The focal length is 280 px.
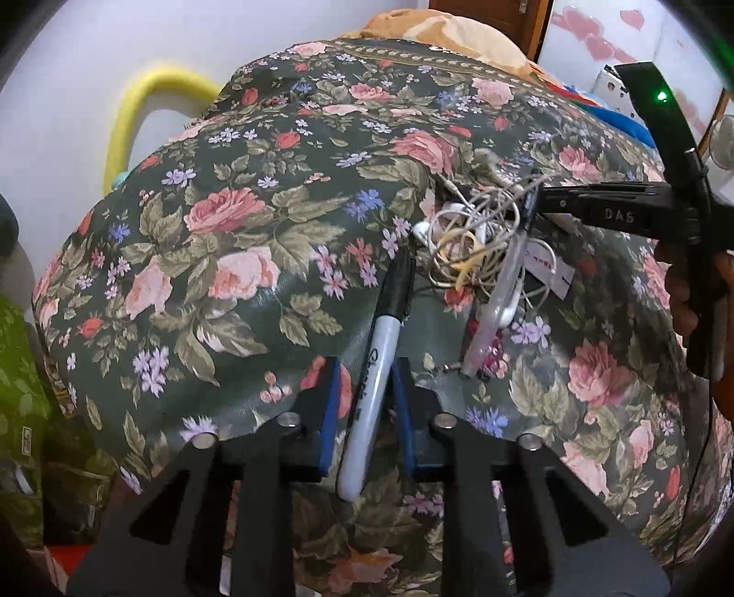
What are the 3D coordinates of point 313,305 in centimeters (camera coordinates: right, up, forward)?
(-2.4, -0.4, 12.4)

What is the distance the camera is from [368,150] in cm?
20.2

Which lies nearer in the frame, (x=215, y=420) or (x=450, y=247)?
(x=215, y=420)

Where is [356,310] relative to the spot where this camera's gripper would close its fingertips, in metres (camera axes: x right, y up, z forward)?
(-0.005, 0.028, 0.008)

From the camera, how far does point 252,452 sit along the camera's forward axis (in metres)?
0.063

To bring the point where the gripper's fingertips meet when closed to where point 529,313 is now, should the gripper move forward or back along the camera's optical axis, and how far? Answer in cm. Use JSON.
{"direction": "forward", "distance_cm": 2.0}

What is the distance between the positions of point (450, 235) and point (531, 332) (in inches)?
2.98

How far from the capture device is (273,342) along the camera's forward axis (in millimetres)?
112

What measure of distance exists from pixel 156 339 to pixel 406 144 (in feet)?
0.696

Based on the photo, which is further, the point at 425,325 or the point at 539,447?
the point at 425,325

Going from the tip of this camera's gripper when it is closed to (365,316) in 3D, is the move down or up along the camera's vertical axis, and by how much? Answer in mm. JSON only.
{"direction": "up", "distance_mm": 25}

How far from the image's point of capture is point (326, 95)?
267 millimetres

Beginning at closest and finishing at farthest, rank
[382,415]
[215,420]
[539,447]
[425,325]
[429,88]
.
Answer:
[539,447] < [215,420] < [382,415] < [425,325] < [429,88]

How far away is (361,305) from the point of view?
0.141 metres

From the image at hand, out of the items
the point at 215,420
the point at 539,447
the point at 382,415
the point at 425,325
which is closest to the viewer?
the point at 539,447

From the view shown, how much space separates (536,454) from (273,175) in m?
0.210

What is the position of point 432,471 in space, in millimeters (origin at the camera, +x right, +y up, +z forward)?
(17, -47, 64)

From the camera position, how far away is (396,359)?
0.119 metres

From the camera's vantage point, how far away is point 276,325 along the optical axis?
11.3 cm

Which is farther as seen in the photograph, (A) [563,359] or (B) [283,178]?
(B) [283,178]

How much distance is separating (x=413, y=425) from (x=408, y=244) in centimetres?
11.2

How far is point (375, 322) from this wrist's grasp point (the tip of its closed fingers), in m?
0.023

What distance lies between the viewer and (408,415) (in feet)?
0.272

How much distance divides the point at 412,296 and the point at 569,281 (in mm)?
120

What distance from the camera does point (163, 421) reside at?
81 millimetres

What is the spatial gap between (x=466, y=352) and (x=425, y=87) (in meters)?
0.340

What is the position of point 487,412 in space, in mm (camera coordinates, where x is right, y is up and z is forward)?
(59, -57, 121)
